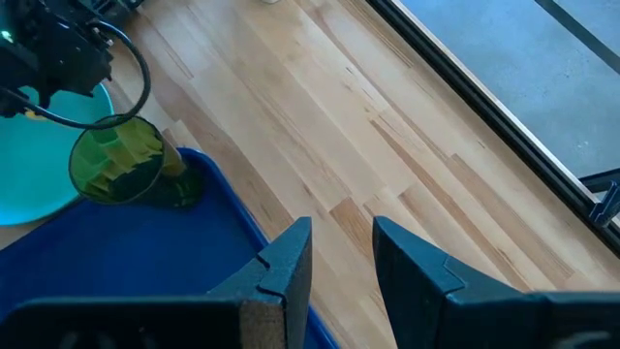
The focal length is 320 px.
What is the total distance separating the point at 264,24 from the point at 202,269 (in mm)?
397

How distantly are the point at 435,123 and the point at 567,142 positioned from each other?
1306mm

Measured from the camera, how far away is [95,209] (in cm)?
44.3

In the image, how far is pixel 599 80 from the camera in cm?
147.1

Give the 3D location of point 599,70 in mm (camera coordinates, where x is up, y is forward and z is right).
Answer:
(503, 1486, 1349)

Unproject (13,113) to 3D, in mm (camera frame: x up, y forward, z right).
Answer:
(68, 341, -330)

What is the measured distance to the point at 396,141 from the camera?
0.475 meters

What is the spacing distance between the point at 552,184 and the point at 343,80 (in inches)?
13.54

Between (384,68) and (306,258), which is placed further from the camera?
(384,68)

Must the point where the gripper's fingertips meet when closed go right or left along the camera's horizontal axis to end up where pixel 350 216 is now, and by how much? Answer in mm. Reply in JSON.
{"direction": "right", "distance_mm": 39}

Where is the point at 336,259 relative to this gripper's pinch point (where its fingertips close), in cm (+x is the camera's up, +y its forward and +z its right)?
(-9.5, 32.3, 1.9)

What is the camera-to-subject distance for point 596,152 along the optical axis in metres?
1.382

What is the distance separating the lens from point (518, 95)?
1444mm

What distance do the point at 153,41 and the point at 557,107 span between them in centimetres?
165.9

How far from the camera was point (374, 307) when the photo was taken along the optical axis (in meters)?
0.417

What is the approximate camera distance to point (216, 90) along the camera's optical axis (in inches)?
19.44

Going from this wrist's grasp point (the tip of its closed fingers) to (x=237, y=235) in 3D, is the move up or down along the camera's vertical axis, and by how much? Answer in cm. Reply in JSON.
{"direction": "down", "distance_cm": 6.3}

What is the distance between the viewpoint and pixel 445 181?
1.508ft

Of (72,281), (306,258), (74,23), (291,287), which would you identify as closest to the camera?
(291,287)

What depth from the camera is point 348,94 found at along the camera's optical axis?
494mm

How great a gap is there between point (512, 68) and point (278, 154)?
1.495m

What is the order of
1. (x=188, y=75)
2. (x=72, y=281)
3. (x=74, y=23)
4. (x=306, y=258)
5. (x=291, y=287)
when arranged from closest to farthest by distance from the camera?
1. (x=291, y=287)
2. (x=306, y=258)
3. (x=74, y=23)
4. (x=72, y=281)
5. (x=188, y=75)

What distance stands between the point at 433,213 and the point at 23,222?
559 mm

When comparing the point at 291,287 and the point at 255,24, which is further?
the point at 255,24

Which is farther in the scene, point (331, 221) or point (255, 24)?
point (255, 24)

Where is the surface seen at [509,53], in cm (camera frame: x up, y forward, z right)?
(58.7, 150.2, 93.1)

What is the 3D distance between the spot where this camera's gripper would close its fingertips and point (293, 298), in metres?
0.047
